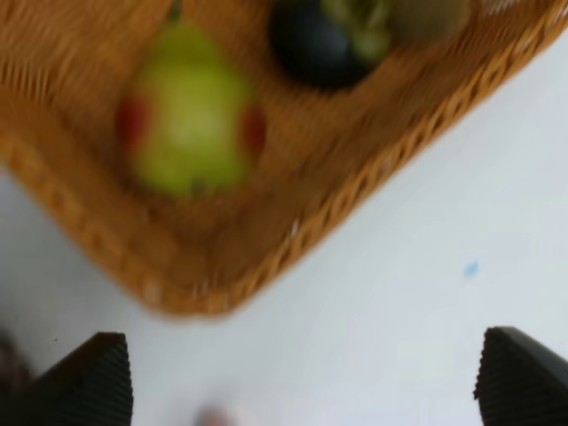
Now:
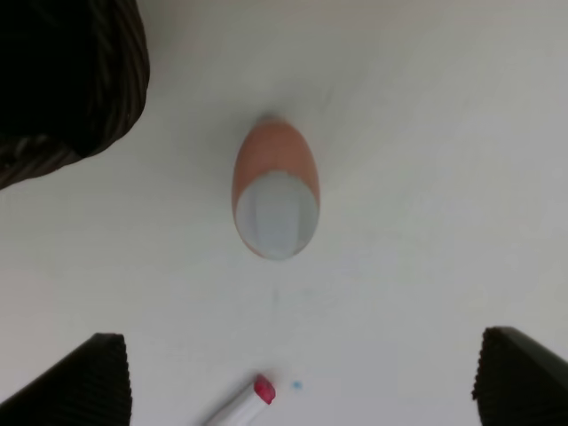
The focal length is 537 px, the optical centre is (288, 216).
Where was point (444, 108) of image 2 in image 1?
[352, 346]
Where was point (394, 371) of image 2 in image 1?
out of view
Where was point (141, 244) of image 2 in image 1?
out of view
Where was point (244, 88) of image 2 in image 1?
[173, 382]
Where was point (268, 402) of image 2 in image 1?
out of view
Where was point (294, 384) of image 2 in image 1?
out of view
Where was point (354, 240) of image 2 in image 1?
out of view
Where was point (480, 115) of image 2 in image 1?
[384, 343]
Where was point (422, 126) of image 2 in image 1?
[338, 367]
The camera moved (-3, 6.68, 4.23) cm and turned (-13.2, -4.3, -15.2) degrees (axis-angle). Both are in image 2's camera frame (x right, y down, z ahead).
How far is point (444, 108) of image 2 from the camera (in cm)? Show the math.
In image 1: (352, 346)
Lens distortion: small
With the camera's turn undone = (352, 346) rotated by (13.2, 4.3, 15.2) degrees = (371, 239)
Shift in y = 239 - 108 = 131 px
Pixels from centre = 239 - 216 = 23 px
Depth = (focal length * move down - pixels from centre * move ahead) / shift = (537 * 6.68 - 23 * 4.23) / 131 = (3587.16 - 97.29) / 131 = 3489.87 / 131 = 26.6 cm
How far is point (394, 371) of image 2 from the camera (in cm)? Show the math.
In image 1: out of view, so can't triangulate
Depth ≈ 30.0 cm
